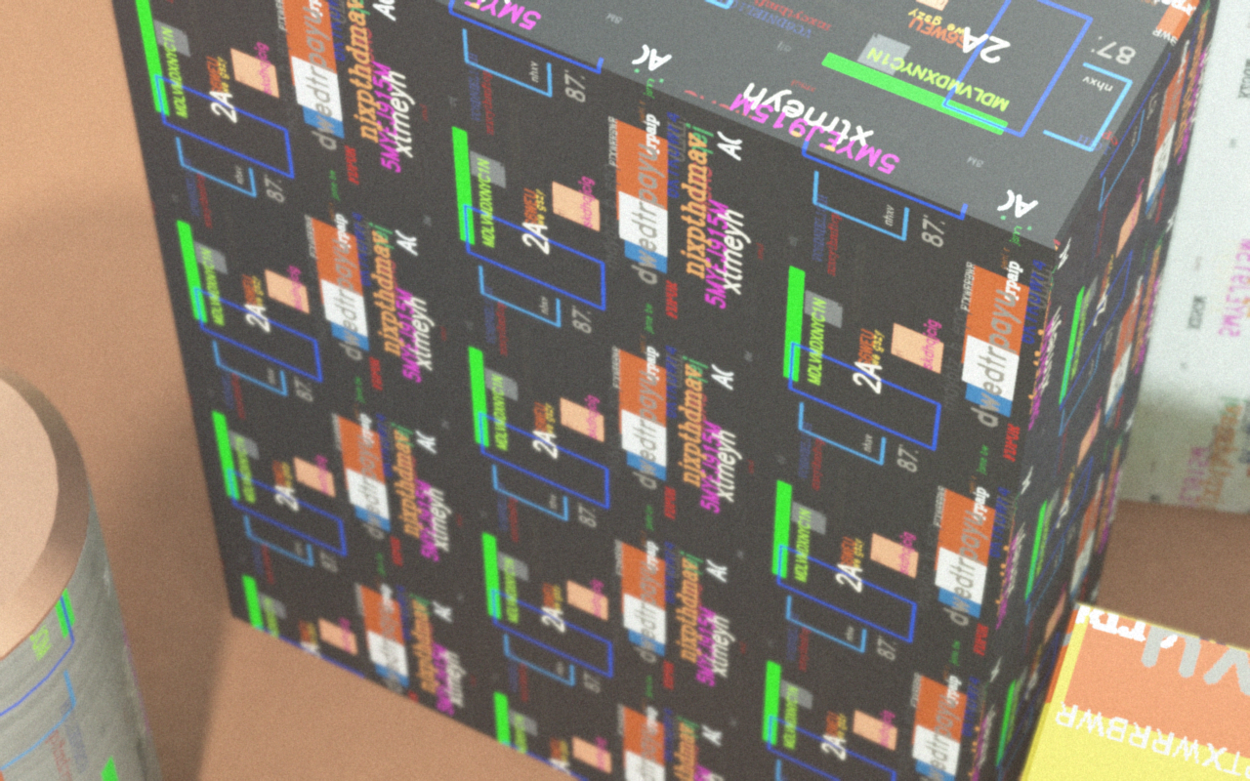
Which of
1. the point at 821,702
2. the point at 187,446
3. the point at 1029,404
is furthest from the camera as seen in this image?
the point at 187,446

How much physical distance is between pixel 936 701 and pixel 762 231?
0.104 meters

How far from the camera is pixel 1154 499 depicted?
2.098 feet

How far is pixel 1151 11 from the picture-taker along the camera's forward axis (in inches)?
17.53

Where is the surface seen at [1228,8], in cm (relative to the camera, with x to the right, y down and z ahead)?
(9.4, -6.0, 52.7)

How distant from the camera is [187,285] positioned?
1.772 ft

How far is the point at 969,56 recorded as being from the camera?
441 millimetres

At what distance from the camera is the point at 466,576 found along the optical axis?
569mm

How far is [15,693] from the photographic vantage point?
496 millimetres

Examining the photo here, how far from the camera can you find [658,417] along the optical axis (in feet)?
1.641

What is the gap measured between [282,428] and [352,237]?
2.59 inches

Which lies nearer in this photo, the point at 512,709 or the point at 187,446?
the point at 512,709

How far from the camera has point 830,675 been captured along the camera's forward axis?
21.00 inches

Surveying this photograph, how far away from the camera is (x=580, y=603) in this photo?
556mm

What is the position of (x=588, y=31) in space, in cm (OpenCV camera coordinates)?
(-0.5, -4.7, 44.4)

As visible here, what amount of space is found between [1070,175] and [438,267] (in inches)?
4.30

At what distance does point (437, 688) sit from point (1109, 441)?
0.142m

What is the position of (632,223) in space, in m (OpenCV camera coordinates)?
(0.001, -0.023, 0.465)

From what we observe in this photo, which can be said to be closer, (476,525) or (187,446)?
(476,525)

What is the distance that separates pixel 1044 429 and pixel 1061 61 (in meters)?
0.056

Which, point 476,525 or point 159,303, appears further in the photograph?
point 159,303

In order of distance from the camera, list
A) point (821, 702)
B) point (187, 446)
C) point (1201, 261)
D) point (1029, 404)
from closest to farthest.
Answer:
point (1029, 404) → point (821, 702) → point (1201, 261) → point (187, 446)

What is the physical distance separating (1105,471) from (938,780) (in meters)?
0.056
